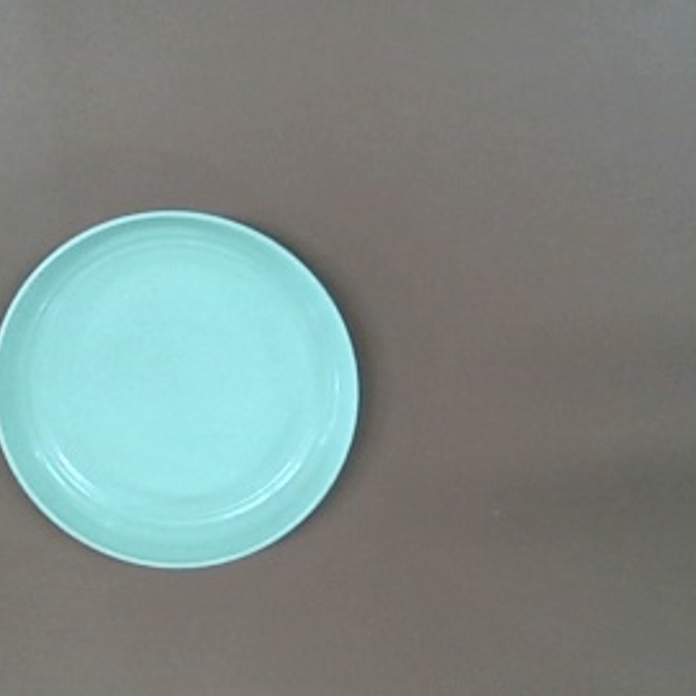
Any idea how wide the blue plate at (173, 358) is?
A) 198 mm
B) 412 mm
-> A
